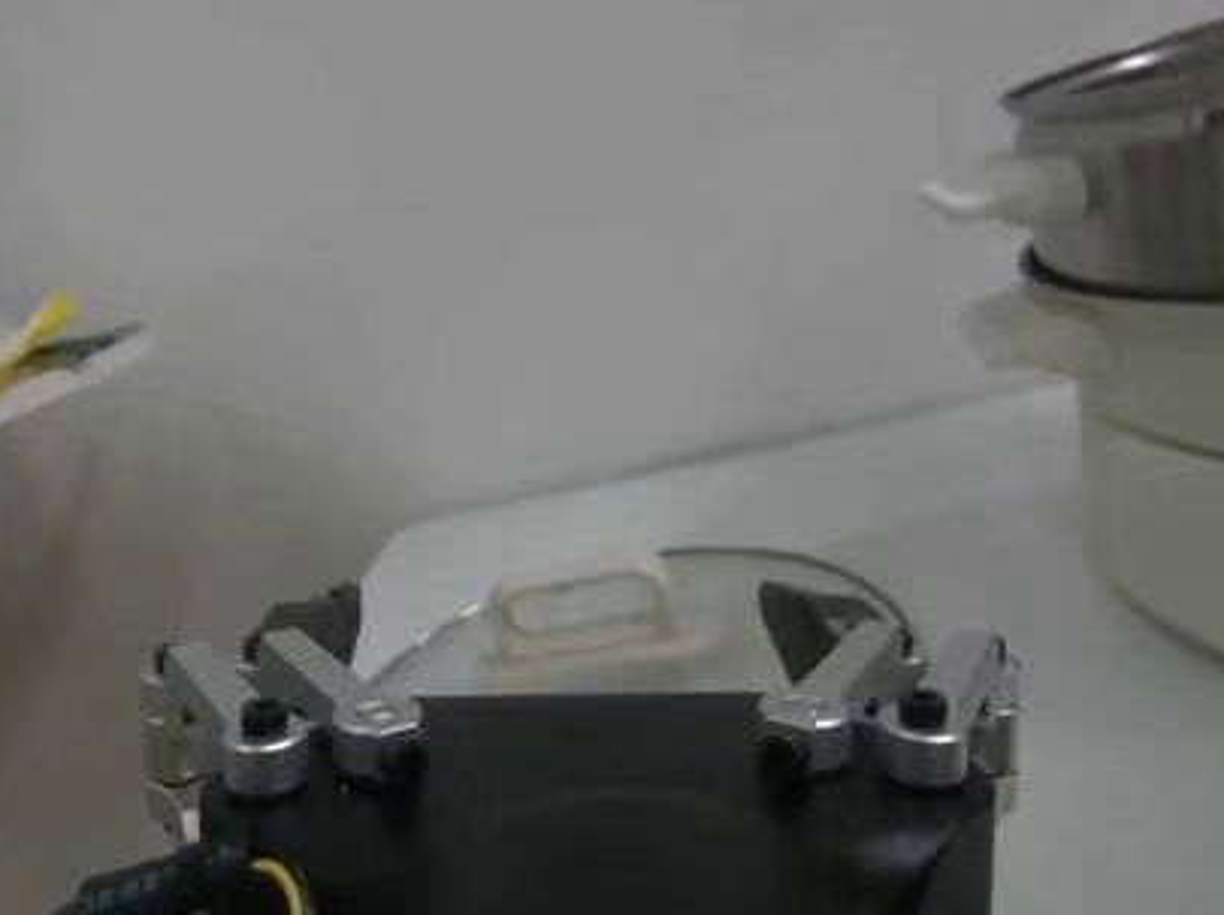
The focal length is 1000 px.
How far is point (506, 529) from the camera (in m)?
0.729
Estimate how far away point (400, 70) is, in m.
0.734
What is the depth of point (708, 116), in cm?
69.7
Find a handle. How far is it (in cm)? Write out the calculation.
Pixel: (1029, 188)
Endpoints: (926, 185), (1089, 196)
Apparent span = sqrt((1089 - 926)**2 + (196 - 185)**2) = 163 px
Real span ~ 6.2 cm
Distance = focal length * real span / apparent span = 1000 * 6.2 / 163 = 38.0 cm
